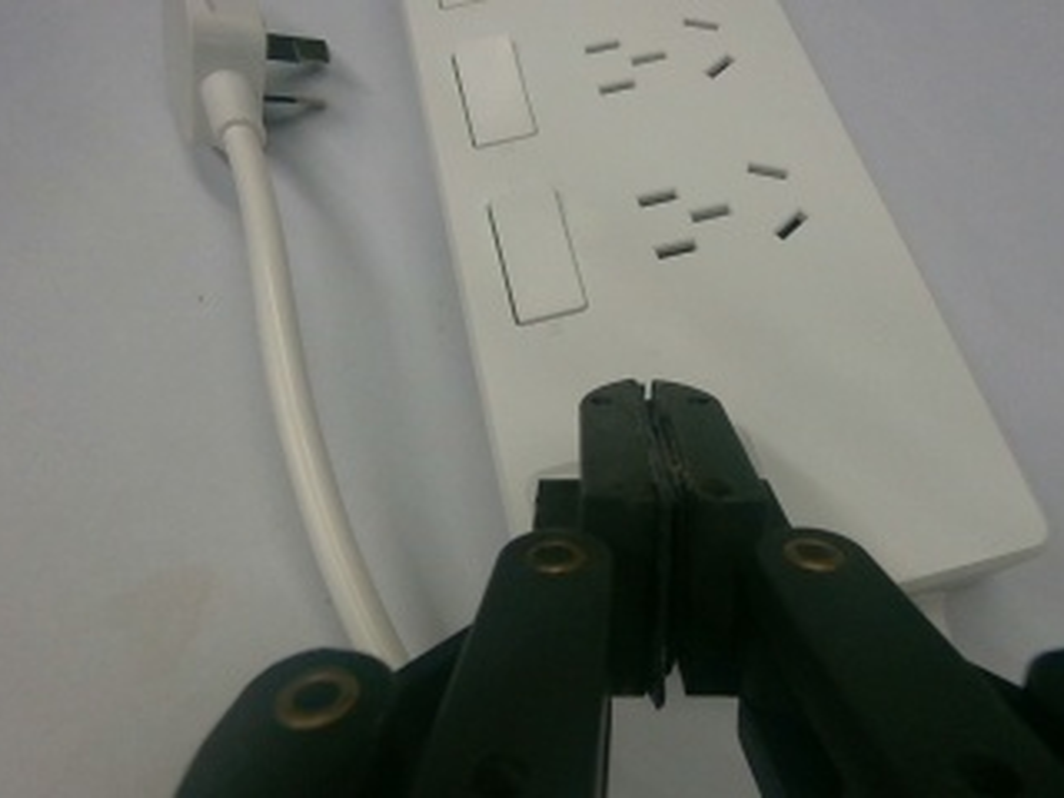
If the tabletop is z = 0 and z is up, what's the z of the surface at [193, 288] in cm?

0.0 cm.

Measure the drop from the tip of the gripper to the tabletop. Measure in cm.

3.4 cm.

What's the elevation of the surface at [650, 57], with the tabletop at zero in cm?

2.3 cm.

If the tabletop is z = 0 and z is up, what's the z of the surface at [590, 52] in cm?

2.3 cm.

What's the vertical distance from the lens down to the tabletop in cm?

13.9 cm.

